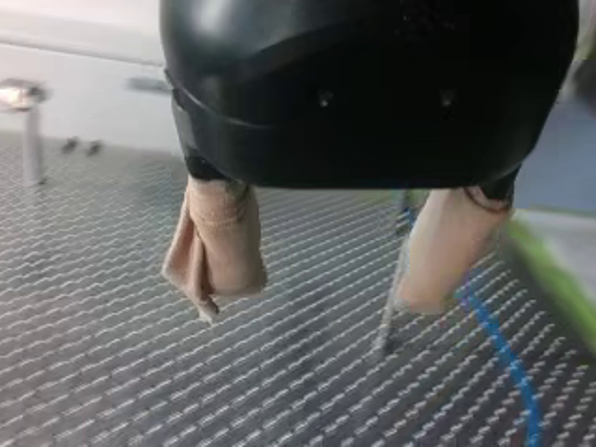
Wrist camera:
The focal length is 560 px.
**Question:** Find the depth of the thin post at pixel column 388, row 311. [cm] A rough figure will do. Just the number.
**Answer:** 44

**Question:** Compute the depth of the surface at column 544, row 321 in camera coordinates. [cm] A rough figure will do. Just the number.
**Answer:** 53

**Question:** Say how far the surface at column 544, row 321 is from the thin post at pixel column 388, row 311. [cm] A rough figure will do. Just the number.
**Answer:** 19

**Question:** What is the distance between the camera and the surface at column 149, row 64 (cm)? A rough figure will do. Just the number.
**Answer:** 114

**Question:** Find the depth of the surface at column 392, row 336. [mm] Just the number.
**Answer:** 468

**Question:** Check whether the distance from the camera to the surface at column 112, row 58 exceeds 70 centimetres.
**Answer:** Yes.

